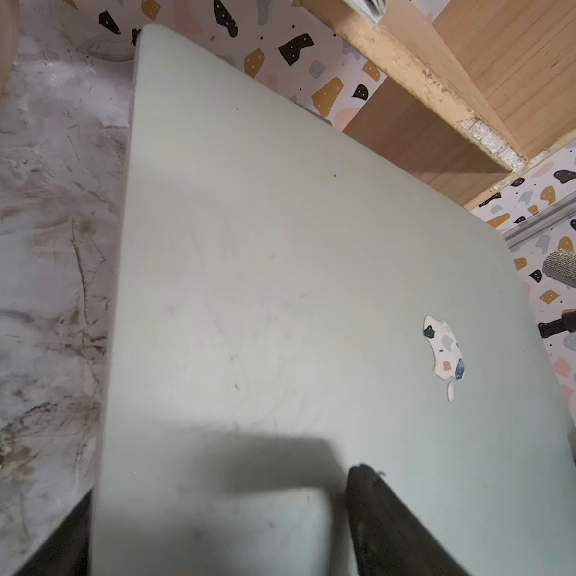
Calculate the tool-frame translation, excluding approach, that aligns the gripper with the shut lid seen at x=264, y=300.

right by 0.5 cm; up by 4.4 cm

How far forward until the jaws are level with the shut lid seen at x=264, y=300?

~2.4 cm

